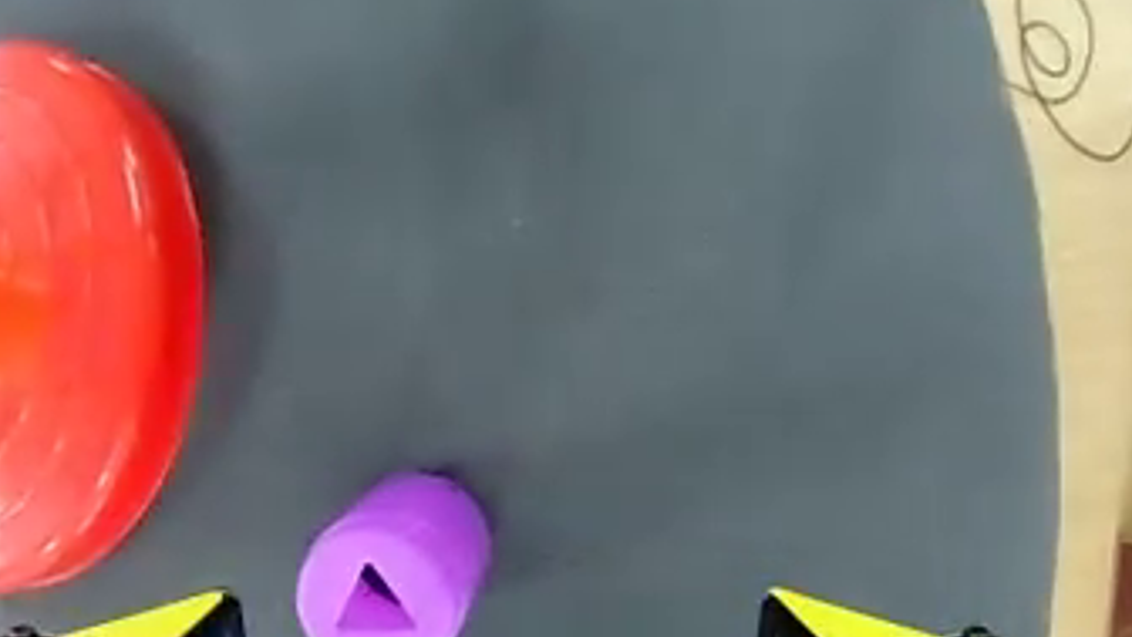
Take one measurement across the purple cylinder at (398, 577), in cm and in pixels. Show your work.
Real size ≈ 3.1 cm
Edge pixels: (340, 519), (457, 636)
Size in pixels = √((457 - 340)² + (636 - 519)²) = 165 px
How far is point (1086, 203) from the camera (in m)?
0.850
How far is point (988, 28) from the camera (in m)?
0.170
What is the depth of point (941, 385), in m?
0.169
